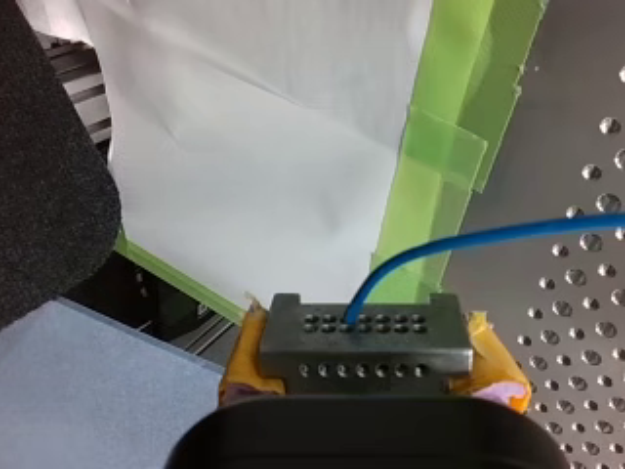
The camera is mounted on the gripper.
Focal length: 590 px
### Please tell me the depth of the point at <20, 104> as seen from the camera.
around 440 mm

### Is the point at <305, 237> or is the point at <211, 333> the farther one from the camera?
the point at <211, 333>

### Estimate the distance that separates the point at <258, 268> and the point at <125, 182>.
around 148 mm

